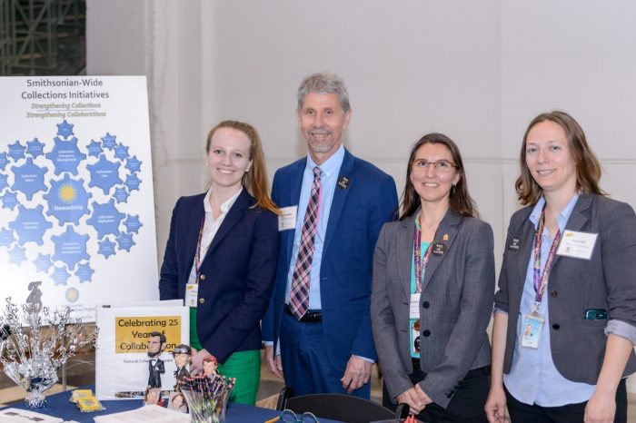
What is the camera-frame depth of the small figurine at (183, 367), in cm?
226.0
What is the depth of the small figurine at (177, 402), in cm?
223.9
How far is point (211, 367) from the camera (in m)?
2.031
